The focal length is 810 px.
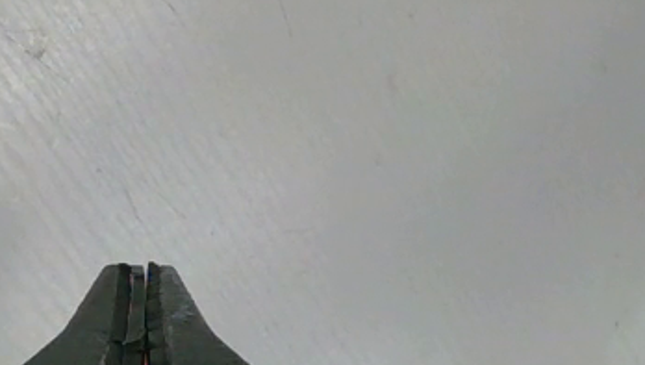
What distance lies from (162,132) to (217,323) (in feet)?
0.202

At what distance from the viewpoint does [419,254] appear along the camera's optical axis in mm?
289

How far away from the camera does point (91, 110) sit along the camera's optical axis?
21.4 cm

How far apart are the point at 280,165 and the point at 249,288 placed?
39 millimetres

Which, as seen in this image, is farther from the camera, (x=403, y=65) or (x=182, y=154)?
(x=403, y=65)

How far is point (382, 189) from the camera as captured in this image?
27.6cm

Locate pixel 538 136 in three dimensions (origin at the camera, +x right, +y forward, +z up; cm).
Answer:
(7.6, 31.5, 1.7)

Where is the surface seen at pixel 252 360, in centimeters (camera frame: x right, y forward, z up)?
(-2.3, 25.4, -5.6)

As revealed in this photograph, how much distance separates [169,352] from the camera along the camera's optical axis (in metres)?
0.096

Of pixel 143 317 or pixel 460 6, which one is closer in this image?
pixel 143 317

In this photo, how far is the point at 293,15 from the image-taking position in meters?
0.249

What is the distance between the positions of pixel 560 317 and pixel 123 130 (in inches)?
7.70

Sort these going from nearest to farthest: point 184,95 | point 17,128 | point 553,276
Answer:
point 17,128
point 184,95
point 553,276

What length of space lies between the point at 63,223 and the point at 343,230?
3.73 inches

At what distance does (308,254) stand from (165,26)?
8.6 centimetres

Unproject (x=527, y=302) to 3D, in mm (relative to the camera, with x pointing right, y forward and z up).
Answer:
(74, 322, -45)

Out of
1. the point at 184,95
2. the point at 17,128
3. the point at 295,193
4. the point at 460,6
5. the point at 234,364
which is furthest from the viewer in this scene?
the point at 460,6

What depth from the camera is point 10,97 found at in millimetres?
201

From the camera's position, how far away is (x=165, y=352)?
0.096 m

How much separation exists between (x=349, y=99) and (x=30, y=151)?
0.105m

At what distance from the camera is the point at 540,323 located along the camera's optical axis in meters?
0.327

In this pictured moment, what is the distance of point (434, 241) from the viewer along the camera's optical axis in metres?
0.292
